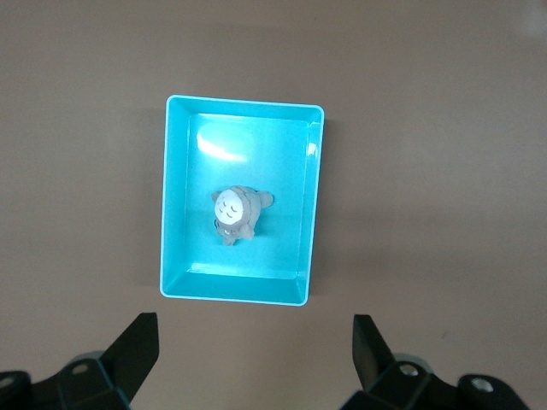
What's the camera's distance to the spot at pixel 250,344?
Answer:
That's 66.0 cm.
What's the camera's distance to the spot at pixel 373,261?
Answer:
That's 64.3 cm.
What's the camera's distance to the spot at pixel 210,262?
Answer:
That's 63.8 cm.
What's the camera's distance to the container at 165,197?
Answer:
That's 52.5 cm.
